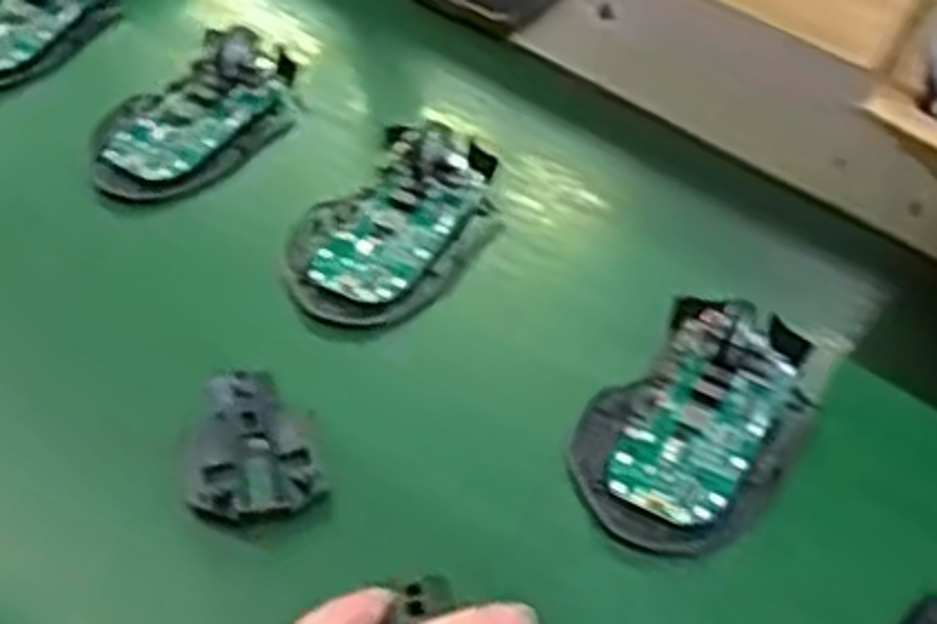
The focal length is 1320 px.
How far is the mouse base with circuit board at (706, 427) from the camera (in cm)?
50.1
